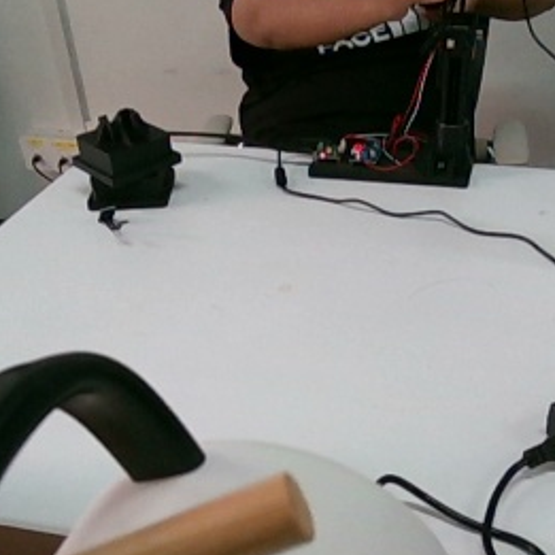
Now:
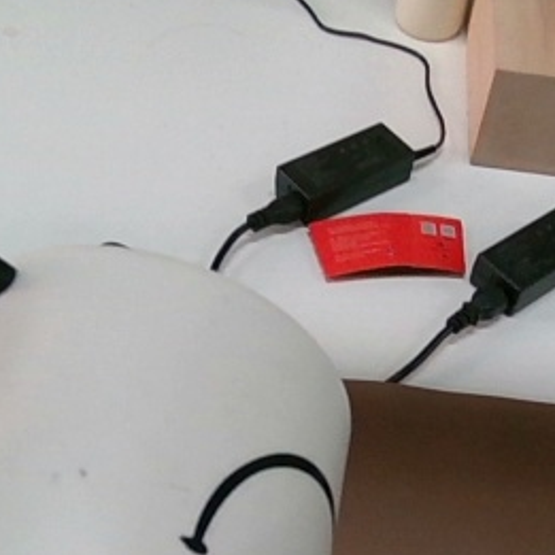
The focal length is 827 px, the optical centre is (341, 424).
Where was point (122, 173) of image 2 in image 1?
[391, 410]
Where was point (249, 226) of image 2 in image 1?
[525, 463]
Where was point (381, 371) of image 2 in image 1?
out of view
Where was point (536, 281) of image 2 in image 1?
out of view
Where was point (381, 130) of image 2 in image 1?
out of view
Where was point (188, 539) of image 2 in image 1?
moved
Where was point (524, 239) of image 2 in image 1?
out of view
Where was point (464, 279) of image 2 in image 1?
out of view
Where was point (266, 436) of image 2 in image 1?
moved
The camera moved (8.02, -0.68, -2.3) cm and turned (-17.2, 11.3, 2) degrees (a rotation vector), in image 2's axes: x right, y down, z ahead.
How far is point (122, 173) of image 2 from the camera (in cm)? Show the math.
Match in image 1: (391, 410)
Lens distortion: small
Without the rotation = (391, 410) rotated by (17.2, -11.3, -2) degrees = (219, 152)
Shift in x = 219 - 122 = 97 px
Pixels from centre = 219 - 341 = -122 px
Depth = (focal length · move right - pixels from centre · move ahead) / shift = (827 · 8.02 - (-122) · (-2.3)) / 97 = (6632.54 - 280.6) / 97 = 6351.94 / 97 = 65.5 cm
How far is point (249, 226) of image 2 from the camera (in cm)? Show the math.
Match in image 1: (525, 463)
Lens distortion: small
Without the rotation = (525, 463) rotated by (17.2, -11.3, -2) degrees = (358, 208)
Shift in x = 358 - 249 = 109 px
Pixels from centre = 358 - 341 = 17 px
Depth = (focal length · move right - pixels from centre · move ahead) / shift = (827 · 8.02 - 17 · (-2.3)) / 109 = (6632.54 - (-39.1)) / 109 = 6671.64 / 109 = 61.2 cm
